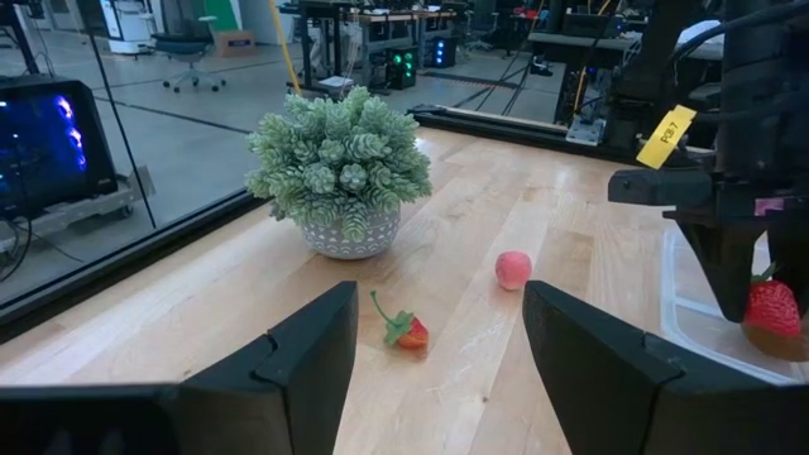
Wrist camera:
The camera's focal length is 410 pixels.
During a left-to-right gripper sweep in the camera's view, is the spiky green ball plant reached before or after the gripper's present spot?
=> Before
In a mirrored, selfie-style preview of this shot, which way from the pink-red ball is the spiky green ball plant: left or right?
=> Right
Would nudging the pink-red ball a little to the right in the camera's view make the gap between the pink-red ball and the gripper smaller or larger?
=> Larger
